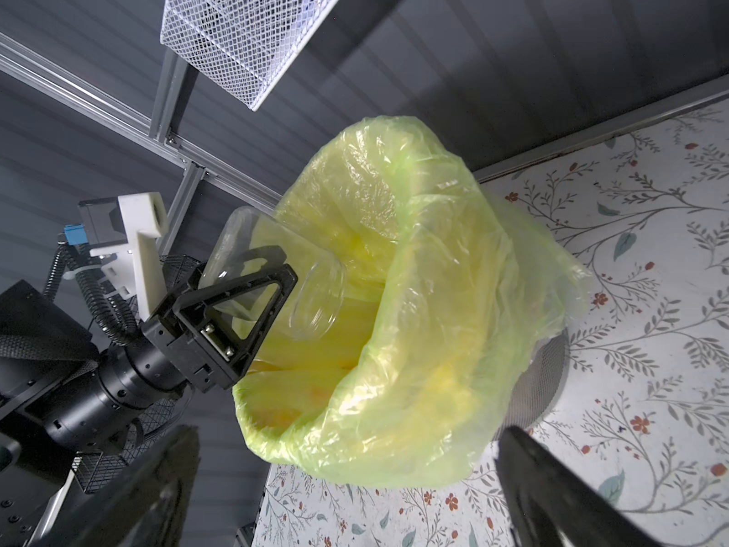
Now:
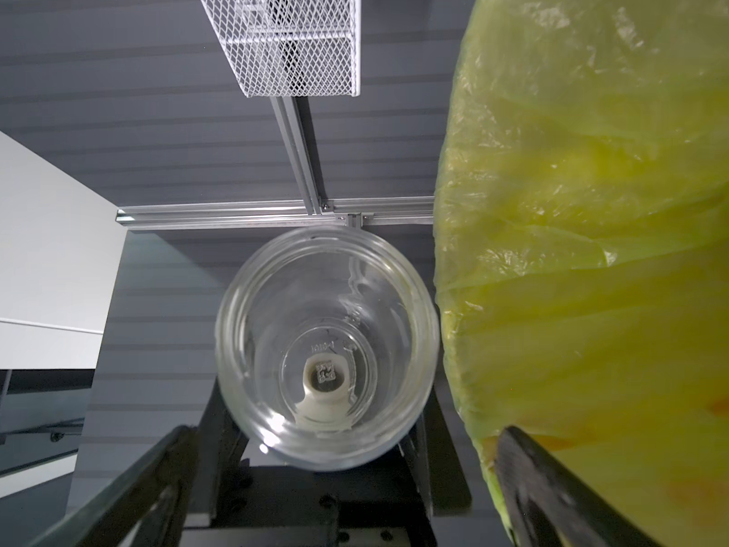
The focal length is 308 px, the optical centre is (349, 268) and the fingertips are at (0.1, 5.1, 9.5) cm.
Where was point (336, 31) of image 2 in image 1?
[258, 74]
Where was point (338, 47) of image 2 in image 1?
[254, 81]
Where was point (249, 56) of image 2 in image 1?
[181, 32]
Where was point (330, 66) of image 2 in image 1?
[243, 85]
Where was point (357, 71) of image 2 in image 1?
[260, 100]
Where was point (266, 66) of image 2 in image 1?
[192, 46]
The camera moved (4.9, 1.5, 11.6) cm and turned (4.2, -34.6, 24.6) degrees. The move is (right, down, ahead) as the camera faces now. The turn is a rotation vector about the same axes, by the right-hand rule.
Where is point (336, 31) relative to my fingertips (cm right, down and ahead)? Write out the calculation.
Match in image 1: (258, 74)
Lens distortion: small
Corrected for the turn = (258, 74) rotated by (-4.2, 34.6, -24.6) degrees = (381, 126)
Disparity in y = 126 - 31 = 95 px
Pixels from centre = 126 - 268 = -142 px
Depth = (focal length · move down - pixels from centre · move ahead) / disparity = (308 · 1.5 - (-142) · 11.6) / 95 = (462 - (-1647.2)) / 95 = 2109.2 / 95 = 22.2 cm
Right of the camera ≈ -0.9 cm
Down from the camera ≈ -16.0 cm
From the fingertips = (right, down, depth) - fingertips = (-0.9, -16.0, 22.2) - (0.1, 5.1, 9.5) = (-1.0, -21.1, 12.7) cm
Would closing now pinch that exact spot? no
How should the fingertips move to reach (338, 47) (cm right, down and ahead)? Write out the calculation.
Match in image 1: (254, 81)
Lens distortion: small
Corrected for the turn = (254, 81) rotated by (-4.2, 34.6, -24.6) degrees = (380, 133)
Disparity in y = 133 - 47 = 86 px
Pixels from centre = 133 - 268 = -135 px
Depth = (focal length · move down - pixels from centre · move ahead) / disparity = (308 · 1.5 - (-135) · 11.6) / 86 = (462 - (-1566)) / 86 = 2028 / 86 = 23.6 cm
Right of the camera ≈ -0.9 cm
Down from the camera ≈ -15.8 cm
From the fingertips = (right, down, depth) - fingertips = (-0.9, -15.8, 23.6) - (0.1, 5.1, 9.5) = (-1.0, -20.9, 14.1) cm
Would closing now pinch that exact spot? no
